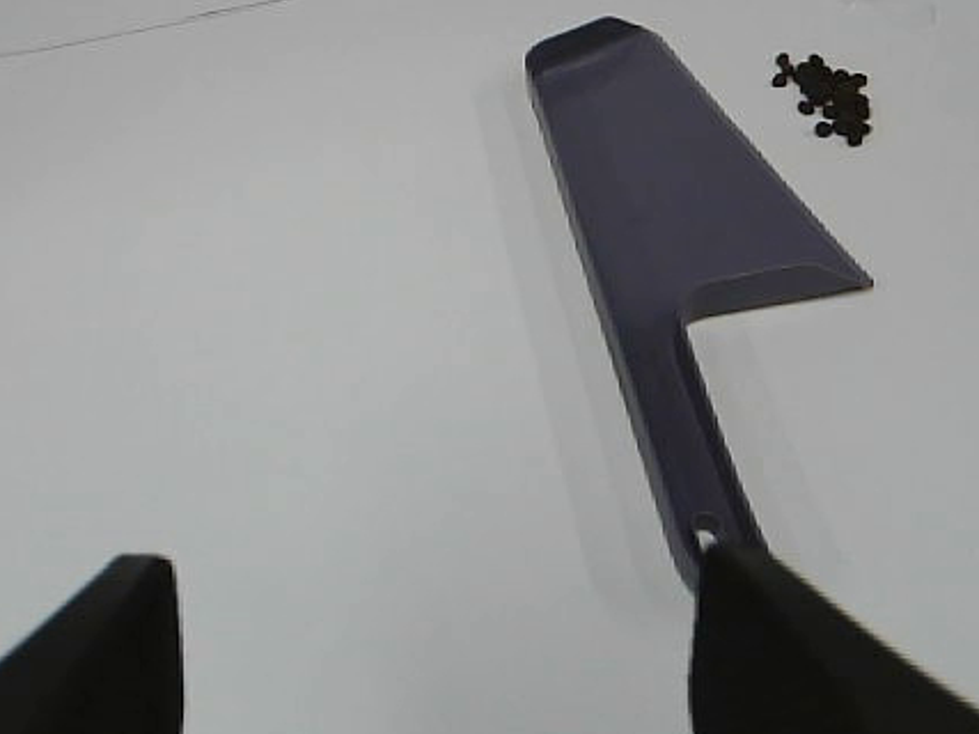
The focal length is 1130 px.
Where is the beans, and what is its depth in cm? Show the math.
Position in the image: (824, 95)
Endpoints: (773, 76), (870, 118)
Apparent size = sqrt((870 - 773)**2 + (118 - 76)**2) = 106 px
Real size ~ 5.2 cm
Distance = focal length * real size / apparent size = 1130 * 5.2 / 106 = 55.4 cm
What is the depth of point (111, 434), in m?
0.483
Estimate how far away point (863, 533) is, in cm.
40.5
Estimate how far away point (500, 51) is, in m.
0.623
